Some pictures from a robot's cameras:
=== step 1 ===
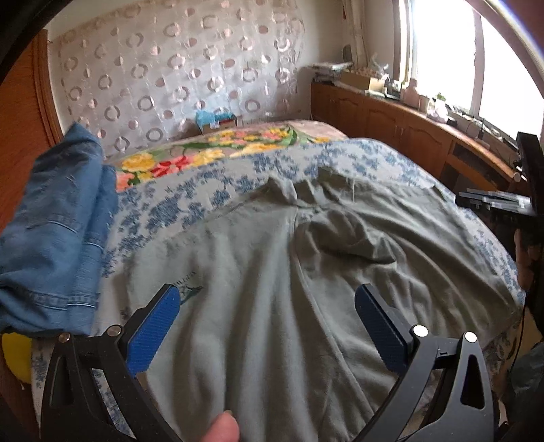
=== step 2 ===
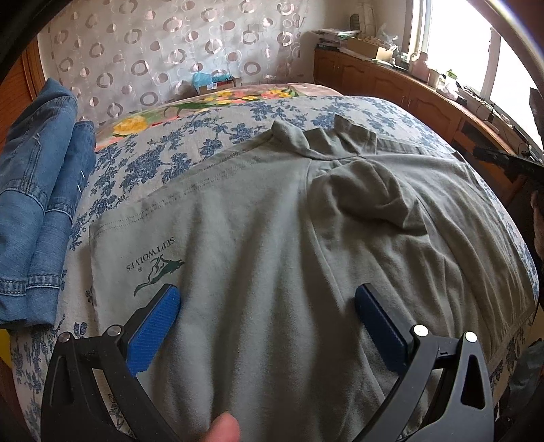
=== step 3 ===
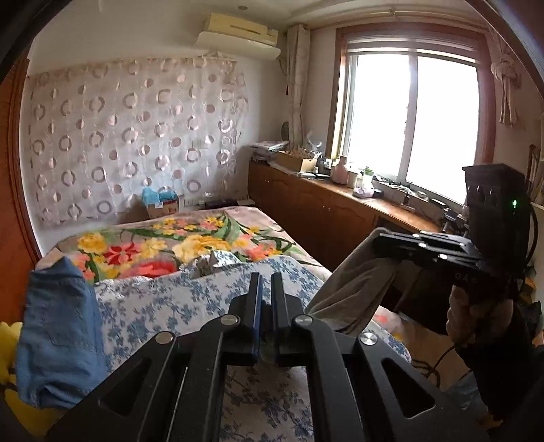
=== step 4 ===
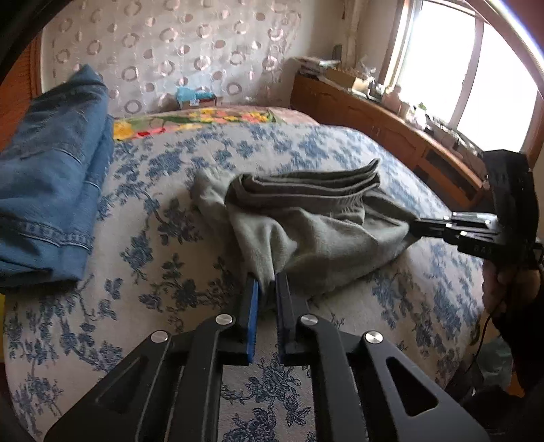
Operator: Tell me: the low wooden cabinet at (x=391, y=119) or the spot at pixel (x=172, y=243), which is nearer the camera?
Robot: The spot at pixel (x=172, y=243)
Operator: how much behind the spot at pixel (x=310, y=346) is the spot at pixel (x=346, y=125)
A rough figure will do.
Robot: About 136cm
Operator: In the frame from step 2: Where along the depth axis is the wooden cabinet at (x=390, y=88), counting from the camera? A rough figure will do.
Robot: About 99cm
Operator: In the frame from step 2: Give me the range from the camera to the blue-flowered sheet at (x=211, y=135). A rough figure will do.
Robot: About 21cm
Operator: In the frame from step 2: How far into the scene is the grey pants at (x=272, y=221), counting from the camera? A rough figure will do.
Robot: About 14cm
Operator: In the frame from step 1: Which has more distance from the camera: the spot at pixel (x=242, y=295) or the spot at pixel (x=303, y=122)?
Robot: The spot at pixel (x=303, y=122)
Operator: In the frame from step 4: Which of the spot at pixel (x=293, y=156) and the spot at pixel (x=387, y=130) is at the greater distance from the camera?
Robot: The spot at pixel (x=387, y=130)
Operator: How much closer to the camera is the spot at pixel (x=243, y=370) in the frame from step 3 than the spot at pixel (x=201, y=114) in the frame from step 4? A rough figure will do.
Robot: 71cm
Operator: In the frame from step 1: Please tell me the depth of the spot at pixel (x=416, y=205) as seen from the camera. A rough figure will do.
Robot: About 24cm
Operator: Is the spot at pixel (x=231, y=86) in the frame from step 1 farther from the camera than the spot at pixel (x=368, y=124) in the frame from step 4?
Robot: Yes
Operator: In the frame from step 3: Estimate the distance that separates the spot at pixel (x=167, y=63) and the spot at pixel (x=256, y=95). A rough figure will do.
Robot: About 98cm
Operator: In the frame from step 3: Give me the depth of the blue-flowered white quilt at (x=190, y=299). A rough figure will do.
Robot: About 42cm
